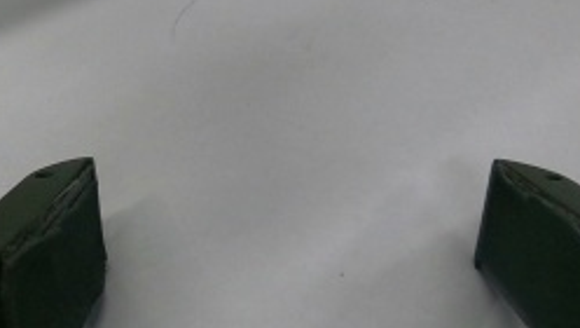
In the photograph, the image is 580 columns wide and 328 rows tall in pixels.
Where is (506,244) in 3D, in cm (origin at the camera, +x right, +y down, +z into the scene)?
(3.6, 1.4, 8.6)

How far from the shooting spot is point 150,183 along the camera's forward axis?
0.365 feet

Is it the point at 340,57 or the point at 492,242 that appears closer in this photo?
the point at 492,242

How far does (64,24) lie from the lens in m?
0.132

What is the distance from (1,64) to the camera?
124mm

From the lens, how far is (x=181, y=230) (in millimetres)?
106

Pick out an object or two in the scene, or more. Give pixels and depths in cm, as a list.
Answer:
- white mat (326, 69): 13.0 cm

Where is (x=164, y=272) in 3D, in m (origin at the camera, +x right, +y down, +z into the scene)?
(-0.026, 0.022, 0.102)

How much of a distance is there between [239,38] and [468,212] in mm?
70

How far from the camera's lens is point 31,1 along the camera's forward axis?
0.135 meters

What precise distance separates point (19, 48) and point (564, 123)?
5.36 inches

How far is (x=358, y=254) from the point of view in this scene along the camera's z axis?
10.7 centimetres

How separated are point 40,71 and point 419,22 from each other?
9.8 centimetres

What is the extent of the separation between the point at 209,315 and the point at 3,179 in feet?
0.184

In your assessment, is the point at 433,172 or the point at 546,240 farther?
the point at 433,172

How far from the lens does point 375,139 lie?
0.396ft

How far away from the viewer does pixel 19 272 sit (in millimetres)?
60

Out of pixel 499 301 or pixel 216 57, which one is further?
pixel 216 57
